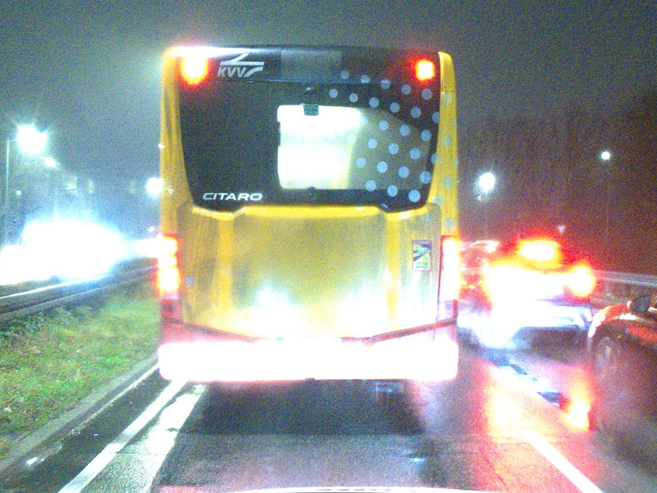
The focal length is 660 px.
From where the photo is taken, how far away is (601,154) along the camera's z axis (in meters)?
37.1

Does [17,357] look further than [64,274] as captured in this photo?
No

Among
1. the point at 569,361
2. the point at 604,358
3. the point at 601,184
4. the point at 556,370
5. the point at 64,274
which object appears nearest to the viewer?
the point at 604,358

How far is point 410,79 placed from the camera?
5322 millimetres

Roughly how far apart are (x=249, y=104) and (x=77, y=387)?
317 cm

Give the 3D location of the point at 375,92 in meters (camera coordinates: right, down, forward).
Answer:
(0.38, -1.19, 5.37)

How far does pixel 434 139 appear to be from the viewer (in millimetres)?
5415

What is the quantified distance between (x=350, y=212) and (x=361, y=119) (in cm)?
72

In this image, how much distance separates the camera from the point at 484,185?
206 inches

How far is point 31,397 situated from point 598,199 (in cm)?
4310

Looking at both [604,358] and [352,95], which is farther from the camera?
[604,358]

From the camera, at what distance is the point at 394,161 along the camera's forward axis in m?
5.40

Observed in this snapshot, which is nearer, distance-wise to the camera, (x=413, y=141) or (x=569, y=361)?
(x=413, y=141)

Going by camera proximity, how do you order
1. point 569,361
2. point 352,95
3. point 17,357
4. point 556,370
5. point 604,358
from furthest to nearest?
1. point 569,361
2. point 556,370
3. point 17,357
4. point 604,358
5. point 352,95

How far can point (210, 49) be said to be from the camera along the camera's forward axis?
17.7 feet

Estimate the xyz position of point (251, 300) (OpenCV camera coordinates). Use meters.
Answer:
(-0.62, 0.41, 5.31)

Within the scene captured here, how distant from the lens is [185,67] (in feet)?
17.7

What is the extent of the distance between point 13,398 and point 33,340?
2.68m

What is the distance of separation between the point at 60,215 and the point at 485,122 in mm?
60263

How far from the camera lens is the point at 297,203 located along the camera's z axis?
5.36 meters

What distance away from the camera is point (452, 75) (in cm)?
541

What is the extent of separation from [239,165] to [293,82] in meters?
0.77

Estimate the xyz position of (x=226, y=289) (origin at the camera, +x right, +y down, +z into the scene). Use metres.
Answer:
(-0.82, 0.33, 5.31)
